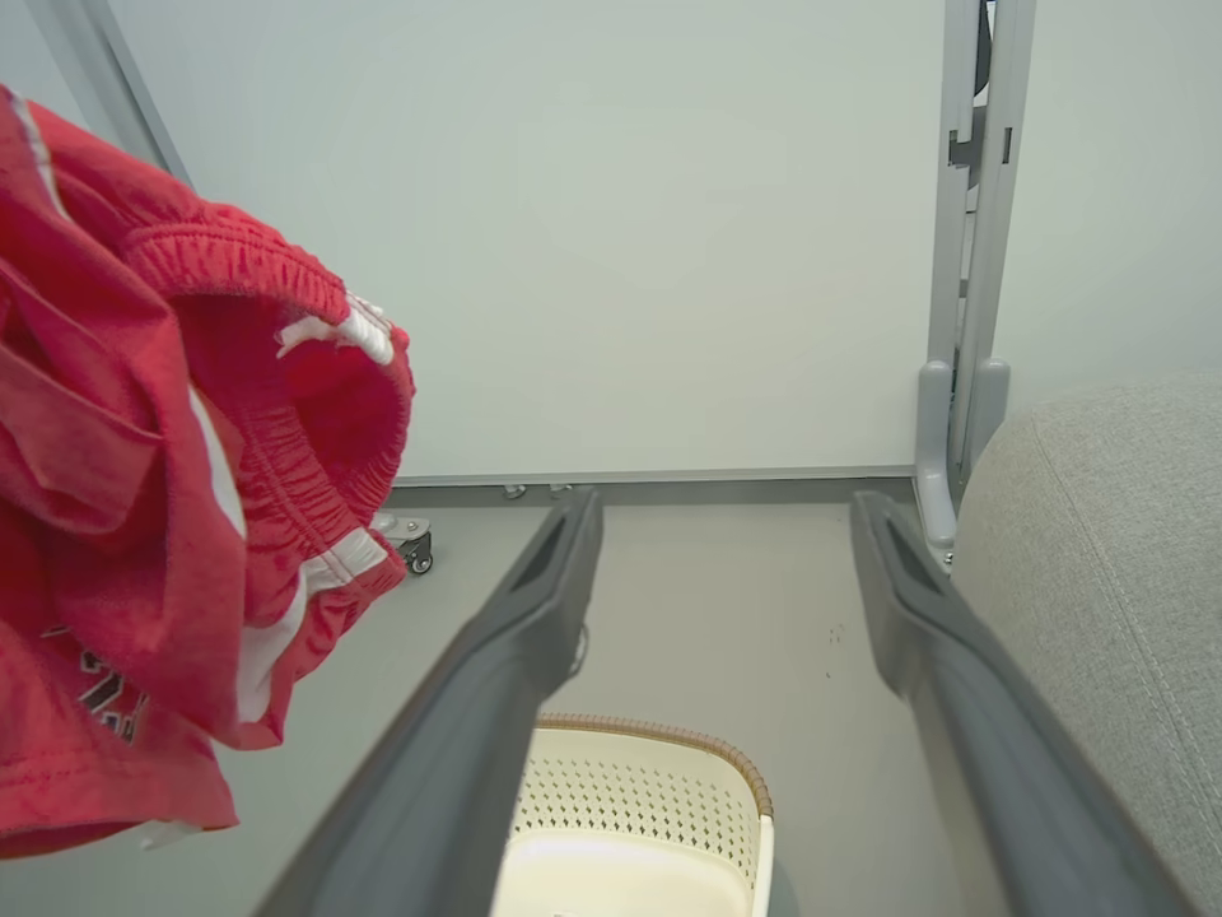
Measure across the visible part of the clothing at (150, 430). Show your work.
Actual span ≈ 16.8 cm
Edges: (150, 167), (150, 819)
Apparent span = 819 - 167 = 652 px
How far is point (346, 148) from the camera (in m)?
0.77
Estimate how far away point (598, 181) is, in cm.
74.2
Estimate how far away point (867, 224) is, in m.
0.72
